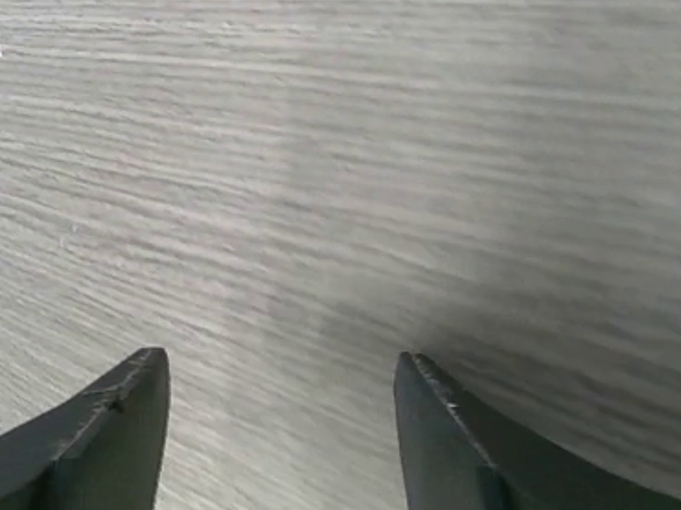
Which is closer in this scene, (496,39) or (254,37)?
(496,39)

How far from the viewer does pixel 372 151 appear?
0.16 meters

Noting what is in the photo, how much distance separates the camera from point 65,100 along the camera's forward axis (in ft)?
0.71

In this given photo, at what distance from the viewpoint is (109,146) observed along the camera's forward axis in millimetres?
205

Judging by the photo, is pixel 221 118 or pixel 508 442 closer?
pixel 508 442

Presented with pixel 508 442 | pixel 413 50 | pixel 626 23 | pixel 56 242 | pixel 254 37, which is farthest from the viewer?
pixel 56 242

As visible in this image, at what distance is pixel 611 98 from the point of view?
0.13 meters

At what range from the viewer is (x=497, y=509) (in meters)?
0.08

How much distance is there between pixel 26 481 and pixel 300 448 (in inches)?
3.94

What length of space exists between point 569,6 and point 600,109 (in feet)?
0.06

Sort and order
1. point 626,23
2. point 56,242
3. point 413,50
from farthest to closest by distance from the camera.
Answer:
point 56,242, point 413,50, point 626,23

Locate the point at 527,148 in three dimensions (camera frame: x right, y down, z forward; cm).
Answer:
(3.4, -2.0, 13.6)

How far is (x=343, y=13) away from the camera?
0.517 ft

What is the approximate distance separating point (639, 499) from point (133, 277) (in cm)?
15.6

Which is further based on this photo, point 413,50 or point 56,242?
point 56,242

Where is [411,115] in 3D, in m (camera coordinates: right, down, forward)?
(0.014, -0.028, 0.150)

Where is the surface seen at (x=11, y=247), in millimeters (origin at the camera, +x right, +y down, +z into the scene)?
(-112, -3, 239)

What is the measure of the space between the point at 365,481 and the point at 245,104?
0.305 feet

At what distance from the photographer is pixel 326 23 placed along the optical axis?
16.0 cm

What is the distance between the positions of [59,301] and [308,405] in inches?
3.98

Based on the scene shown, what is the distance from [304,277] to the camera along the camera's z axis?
16.8 cm

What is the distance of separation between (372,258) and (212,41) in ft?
0.23

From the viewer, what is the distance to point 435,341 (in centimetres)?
14.9
